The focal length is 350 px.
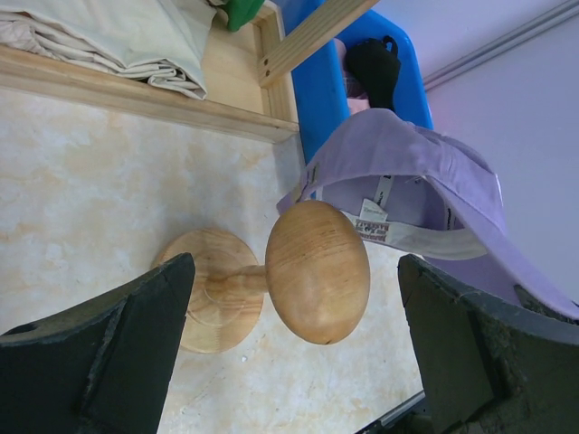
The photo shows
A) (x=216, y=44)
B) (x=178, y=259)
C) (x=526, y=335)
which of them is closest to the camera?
(x=526, y=335)

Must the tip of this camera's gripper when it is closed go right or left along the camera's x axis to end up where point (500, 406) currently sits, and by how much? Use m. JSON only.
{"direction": "right", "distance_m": 0.044}

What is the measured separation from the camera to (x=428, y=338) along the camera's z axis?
115 mm

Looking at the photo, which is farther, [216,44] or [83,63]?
[216,44]

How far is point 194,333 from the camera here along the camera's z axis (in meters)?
0.41

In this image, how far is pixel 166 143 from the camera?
1.511ft

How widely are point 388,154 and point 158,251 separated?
29.5cm

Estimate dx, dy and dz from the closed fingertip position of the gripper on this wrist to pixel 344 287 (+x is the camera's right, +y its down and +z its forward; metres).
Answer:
(0.039, 0.036, 0.133)

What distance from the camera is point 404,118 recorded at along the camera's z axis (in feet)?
2.50

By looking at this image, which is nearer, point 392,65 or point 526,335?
point 526,335

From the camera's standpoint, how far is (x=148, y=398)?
105 mm

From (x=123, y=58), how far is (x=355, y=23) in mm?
469

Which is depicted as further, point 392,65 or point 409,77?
point 409,77

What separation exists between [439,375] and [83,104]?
17.54 inches

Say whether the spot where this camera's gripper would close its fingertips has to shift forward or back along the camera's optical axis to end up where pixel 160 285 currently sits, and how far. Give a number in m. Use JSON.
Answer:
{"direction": "back", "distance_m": 0.035}

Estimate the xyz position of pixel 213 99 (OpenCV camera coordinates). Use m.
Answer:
(-0.120, -0.174, 0.520)

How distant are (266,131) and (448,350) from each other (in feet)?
1.56

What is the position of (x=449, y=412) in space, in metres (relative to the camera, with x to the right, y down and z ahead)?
(0.044, 0.056, 0.100)

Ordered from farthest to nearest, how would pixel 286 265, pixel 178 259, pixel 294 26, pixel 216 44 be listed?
pixel 294 26
pixel 216 44
pixel 286 265
pixel 178 259

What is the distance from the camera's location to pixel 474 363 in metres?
0.09

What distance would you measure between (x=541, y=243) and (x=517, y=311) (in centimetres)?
83.9

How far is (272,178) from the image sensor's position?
0.57 m

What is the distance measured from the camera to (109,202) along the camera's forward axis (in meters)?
0.40

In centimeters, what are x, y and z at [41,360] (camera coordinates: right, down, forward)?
(-4.4, 2.5, 6.1)

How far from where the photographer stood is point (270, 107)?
1.932 feet

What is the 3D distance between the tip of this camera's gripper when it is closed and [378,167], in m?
0.14

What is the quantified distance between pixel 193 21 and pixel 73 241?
0.35m
